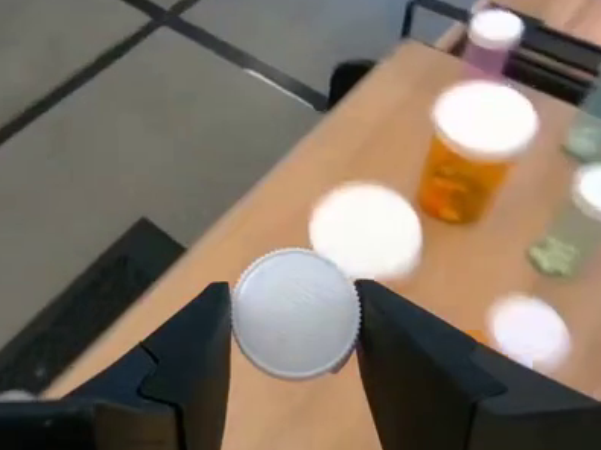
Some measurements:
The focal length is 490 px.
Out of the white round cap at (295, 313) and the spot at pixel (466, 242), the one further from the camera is the spot at pixel (466, 242).
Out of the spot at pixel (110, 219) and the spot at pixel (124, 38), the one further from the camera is the spot at pixel (124, 38).
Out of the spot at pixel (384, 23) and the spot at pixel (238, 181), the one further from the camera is the spot at pixel (384, 23).
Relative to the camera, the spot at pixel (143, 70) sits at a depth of 1.79 m.
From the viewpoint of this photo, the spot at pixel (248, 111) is 1.66 m away.
